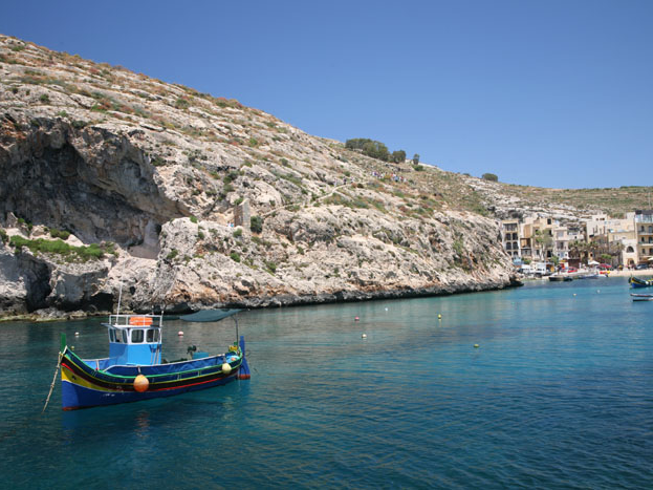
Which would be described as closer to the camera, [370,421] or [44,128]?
[370,421]

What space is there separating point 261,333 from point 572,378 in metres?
22.2

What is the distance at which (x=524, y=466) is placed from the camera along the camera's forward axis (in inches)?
480

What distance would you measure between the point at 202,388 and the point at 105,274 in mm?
39904

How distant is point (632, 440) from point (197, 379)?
15926mm

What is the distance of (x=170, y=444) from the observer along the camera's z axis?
15355 millimetres

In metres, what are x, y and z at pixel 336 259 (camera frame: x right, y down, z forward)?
(1.33, 1.84, 63.80)

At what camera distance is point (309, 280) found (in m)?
60.5

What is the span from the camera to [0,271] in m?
52.1

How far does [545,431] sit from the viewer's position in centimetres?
1441

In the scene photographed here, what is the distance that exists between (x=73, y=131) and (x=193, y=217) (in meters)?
16.4

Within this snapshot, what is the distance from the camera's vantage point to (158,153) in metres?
60.6

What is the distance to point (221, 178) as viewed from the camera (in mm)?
64644

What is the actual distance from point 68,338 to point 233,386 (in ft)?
68.0

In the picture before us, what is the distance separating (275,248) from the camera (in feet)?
202

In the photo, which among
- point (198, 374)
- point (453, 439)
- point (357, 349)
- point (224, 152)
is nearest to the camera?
point (453, 439)

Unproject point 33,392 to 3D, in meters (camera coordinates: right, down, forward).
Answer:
(-12.25, 6.18, 21.69)

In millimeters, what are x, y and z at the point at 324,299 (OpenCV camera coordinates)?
(-230, 6427, 60249)

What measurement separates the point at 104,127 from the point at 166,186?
9326 mm

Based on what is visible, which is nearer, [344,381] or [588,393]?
[588,393]

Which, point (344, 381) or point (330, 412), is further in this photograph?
point (344, 381)

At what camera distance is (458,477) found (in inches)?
465

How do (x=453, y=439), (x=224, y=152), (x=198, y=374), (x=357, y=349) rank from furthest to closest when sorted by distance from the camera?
(x=224, y=152), (x=357, y=349), (x=198, y=374), (x=453, y=439)
